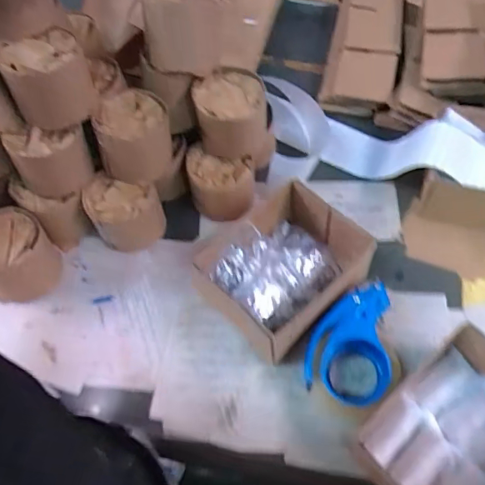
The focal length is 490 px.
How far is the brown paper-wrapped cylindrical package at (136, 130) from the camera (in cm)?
65.9
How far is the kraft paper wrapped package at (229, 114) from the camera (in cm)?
67.5
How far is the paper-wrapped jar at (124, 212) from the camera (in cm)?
68.1
